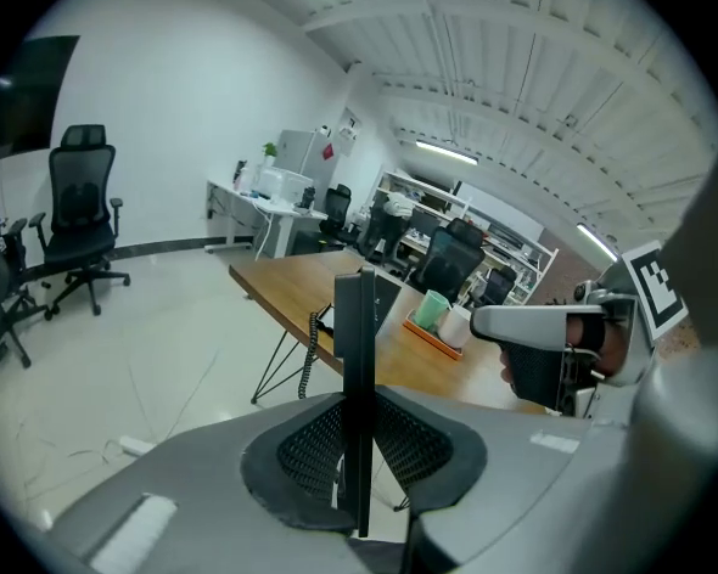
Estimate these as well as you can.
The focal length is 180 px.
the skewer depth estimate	Not in view
